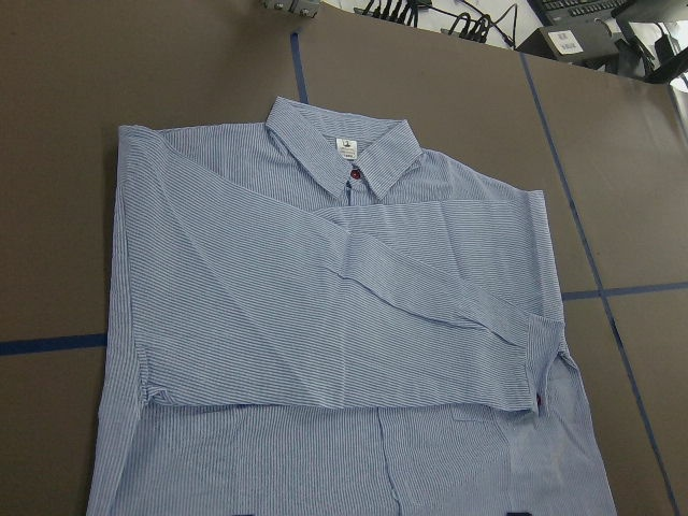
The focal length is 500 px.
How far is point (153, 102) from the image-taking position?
1.580 feet

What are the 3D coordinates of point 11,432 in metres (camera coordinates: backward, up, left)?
(-0.345, -0.119, 0.231)

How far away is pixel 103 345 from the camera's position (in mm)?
390

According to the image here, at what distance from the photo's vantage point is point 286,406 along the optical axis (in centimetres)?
43.5

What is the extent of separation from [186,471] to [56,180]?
26.1cm

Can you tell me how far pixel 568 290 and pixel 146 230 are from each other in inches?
20.41

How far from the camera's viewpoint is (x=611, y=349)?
2.139 ft

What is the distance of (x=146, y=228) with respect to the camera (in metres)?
0.433

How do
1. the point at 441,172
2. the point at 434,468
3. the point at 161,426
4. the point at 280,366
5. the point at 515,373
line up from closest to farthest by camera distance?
the point at 161,426, the point at 280,366, the point at 434,468, the point at 515,373, the point at 441,172

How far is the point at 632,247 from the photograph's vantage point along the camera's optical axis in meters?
0.752

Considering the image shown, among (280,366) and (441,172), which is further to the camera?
(441,172)

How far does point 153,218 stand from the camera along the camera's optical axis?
43.9cm

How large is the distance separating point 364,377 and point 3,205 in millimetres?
338

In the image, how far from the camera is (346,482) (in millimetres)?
437

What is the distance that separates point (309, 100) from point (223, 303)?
264 mm

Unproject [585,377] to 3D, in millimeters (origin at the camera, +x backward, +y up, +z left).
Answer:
(-613, -144, -296)

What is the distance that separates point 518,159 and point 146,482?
601 mm

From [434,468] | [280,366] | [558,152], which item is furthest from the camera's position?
[558,152]

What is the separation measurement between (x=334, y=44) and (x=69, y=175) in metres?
0.356

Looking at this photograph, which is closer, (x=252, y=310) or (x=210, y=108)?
(x=252, y=310)

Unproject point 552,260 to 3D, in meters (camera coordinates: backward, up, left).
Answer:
(-0.635, 0.000, -0.263)

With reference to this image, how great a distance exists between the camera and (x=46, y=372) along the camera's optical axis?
0.366m
